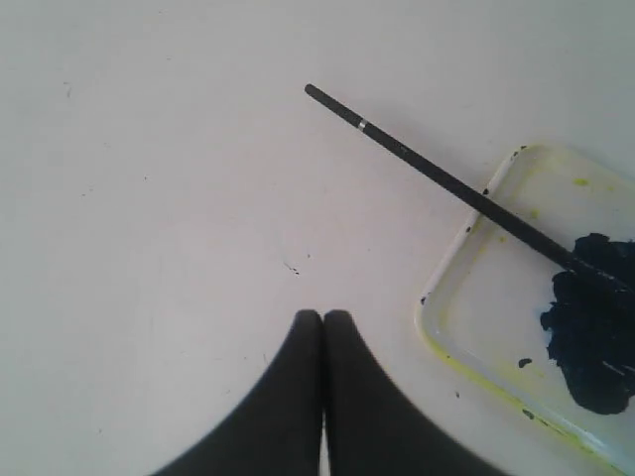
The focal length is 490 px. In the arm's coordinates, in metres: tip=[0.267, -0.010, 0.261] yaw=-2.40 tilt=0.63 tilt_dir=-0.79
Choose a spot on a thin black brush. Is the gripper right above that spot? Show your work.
Thin black brush: pixel (437, 177)
Going straight down, the gripper lands at: (325, 350)
Offset right in the picture ≈ 0.084 m
Offset up in the picture ≈ 0.128 m
Picture right, in the arm's axes = (cos(yaw), sin(yaw)) = (cos(-2.40), sin(-2.40)) = (-0.737, -0.675)
Picture up, in the arm's axes = (-sin(yaw), cos(yaw)) = (0.675, -0.737)
Move = offset right * picture right + offset up * picture up = 0.084 * (-0.737, -0.675) + 0.128 * (0.675, -0.737) = (0.024, -0.151) m
New position = tip + move = (0.267, -0.010) + (0.024, -0.151) = (0.291, -0.161) m
Distance to move = sqrt(0.024^2 + (-0.151)^2) = 0.153 m
Lined up (within 0.02 m)? 0.153 >= 0.02, so no
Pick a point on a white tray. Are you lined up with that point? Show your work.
White tray: pixel (467, 298)
Going straight down, the gripper lands at: (325, 350)
Offset right in the picture ≈ 0.107 m
Offset up in the picture ≈ 0.039 m
Picture right, in the arm's axes = (cos(yaw), sin(yaw)) = (cos(-2.40), sin(-2.40)) = (-0.737, -0.675)
Picture up, in the arm's axes = (-sin(yaw), cos(yaw)) = (0.675, -0.737)
Move = offset right * picture right + offset up * picture up = 0.107 * (-0.737, -0.675) + 0.039 * (0.675, -0.737) = (-0.053, -0.101) m
New position = tip + move = (0.267, -0.010) + (-0.053, -0.101) = (0.214, -0.111) m
Distance to move = sqrt((-0.053)^2 + (-0.101)^2) = 0.114 m
Lined up (within 0.02 m)? 0.114 >= 0.02, so no
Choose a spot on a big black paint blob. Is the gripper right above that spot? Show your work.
Big black paint blob: pixel (593, 332)
Going straight down, the gripper lands at: (325, 350)
Offset right in the picture ≈ 0.193 m
Offset up in the picture ≈ 0.015 m
Picture right, in the arm's axes = (cos(yaw), sin(yaw)) = (cos(-2.40), sin(-2.40)) = (-0.737, -0.675)
Picture up, in the arm's axes = (-sin(yaw), cos(yaw)) = (0.675, -0.737)
Move = offset right * picture right + offset up * picture up = 0.193 * (-0.737, -0.675) + 0.015 * (0.675, -0.737) = (-0.132, -0.141) m
New position = tip + move = (0.267, -0.010) + (-0.132, -0.141) = (0.135, -0.151) m
Distance to move = sqrt((-0.132)^2 + (-0.141)^2) = 0.193 m
Lined up (within 0.02 m)? 0.193 >= 0.02, so no
